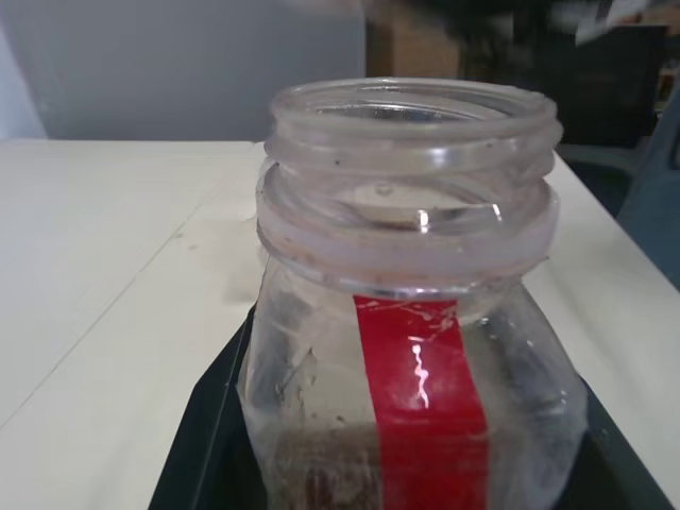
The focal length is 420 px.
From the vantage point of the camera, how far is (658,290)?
0.289 meters

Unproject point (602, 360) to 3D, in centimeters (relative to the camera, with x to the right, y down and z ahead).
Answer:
(15.1, 6.1, 23.9)

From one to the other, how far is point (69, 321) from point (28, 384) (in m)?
0.055

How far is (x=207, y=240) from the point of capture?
1.211 feet

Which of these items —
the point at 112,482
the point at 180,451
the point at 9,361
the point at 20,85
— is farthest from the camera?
the point at 20,85

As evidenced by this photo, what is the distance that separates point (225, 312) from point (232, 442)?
23.3 centimetres

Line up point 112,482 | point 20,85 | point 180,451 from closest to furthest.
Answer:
point 180,451, point 112,482, point 20,85

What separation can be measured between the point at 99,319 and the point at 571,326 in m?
0.314

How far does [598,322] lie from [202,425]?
27.5 centimetres

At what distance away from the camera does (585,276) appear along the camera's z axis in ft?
0.985

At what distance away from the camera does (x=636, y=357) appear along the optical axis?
239 millimetres

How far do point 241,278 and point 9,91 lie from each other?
2.202ft

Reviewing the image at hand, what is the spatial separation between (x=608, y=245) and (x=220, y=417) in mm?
356

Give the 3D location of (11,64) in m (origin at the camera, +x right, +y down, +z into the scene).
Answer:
(-0.547, -0.318, 0.679)

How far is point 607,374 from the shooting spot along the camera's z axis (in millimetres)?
230

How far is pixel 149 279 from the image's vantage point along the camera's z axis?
0.324 metres

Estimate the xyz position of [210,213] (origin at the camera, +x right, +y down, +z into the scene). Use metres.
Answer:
(-0.130, -0.043, 0.416)

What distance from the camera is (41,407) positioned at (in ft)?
0.744

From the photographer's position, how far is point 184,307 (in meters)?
0.293

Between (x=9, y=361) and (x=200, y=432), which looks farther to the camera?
(x=9, y=361)

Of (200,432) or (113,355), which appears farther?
(113,355)

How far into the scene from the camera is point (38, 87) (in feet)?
2.313
